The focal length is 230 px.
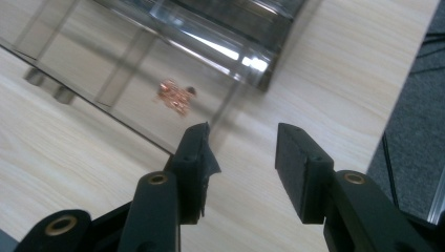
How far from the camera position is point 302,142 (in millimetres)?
85

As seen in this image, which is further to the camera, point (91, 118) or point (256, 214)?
point (91, 118)

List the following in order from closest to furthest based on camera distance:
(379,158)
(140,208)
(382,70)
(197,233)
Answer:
1. (140,208)
2. (197,233)
3. (382,70)
4. (379,158)

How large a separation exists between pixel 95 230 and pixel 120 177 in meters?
0.159

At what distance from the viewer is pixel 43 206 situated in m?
0.206

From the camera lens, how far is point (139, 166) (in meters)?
0.209

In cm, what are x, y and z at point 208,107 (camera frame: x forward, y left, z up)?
(21.7, 1.3, 1.7)

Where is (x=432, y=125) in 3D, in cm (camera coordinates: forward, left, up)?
(84.6, -78.8, 0.1)

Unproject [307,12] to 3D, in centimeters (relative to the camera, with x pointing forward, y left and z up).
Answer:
(23.3, -8.8, 11.6)

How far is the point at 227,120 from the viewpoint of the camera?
21.4 centimetres

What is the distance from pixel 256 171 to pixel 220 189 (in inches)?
1.39

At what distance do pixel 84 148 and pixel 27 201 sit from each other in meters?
0.069

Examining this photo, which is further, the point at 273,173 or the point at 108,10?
the point at 108,10

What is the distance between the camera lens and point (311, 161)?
0.073 meters

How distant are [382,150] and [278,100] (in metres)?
0.816

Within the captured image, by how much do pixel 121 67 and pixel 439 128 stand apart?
1098 millimetres

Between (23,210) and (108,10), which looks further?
(108,10)

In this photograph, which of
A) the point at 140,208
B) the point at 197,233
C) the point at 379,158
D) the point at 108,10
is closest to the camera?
the point at 140,208

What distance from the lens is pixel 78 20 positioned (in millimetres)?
245

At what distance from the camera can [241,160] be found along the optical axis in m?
0.206

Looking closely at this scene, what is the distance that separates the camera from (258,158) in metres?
0.205

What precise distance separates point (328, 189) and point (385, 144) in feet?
3.087

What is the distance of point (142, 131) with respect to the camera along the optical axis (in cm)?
21.5
